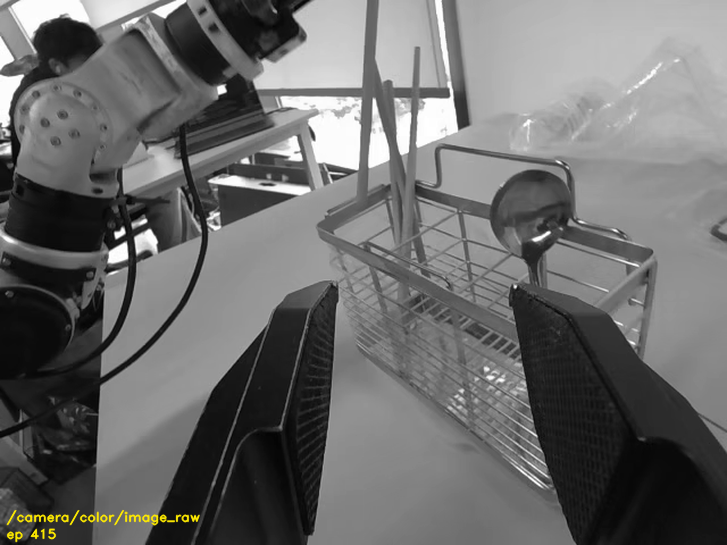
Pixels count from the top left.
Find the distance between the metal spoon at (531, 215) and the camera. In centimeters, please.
24.9 cm
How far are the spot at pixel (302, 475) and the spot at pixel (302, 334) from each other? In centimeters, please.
2.1 cm
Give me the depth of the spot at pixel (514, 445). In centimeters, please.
28.2 cm
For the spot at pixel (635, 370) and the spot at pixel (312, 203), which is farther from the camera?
The spot at pixel (312, 203)
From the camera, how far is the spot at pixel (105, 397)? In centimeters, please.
44.7 cm
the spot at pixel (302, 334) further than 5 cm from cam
Yes
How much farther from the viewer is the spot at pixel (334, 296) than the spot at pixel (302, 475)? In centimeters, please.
3.1 cm
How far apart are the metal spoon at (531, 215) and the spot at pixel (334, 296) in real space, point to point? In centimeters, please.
18.9 cm
